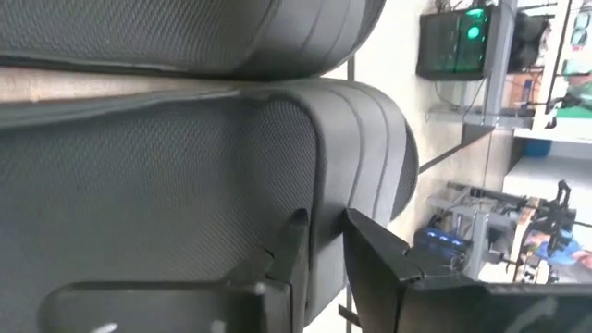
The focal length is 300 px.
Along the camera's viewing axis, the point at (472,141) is 3.68 m out.
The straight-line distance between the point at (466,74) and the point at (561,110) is 0.74 m.
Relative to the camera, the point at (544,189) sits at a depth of 4.69 m.
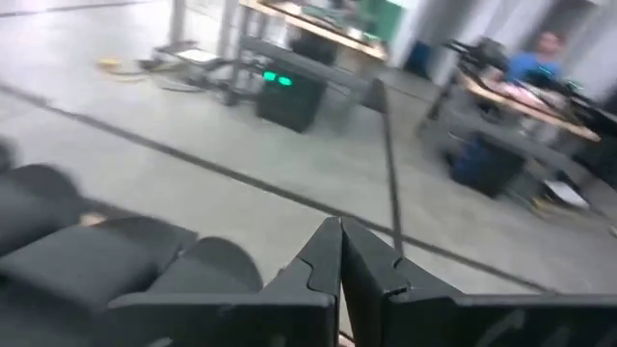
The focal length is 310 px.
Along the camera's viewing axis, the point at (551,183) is 3.36 m out.
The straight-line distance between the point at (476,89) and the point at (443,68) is 3.21 m.
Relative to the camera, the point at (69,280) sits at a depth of 0.23 m.
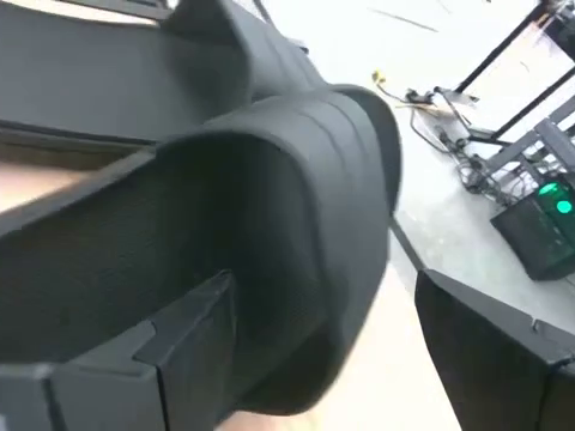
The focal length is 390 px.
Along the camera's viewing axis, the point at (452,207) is 2.32 m out.
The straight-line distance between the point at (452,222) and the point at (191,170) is 2.32 m.
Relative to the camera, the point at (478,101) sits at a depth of 3.13 m.
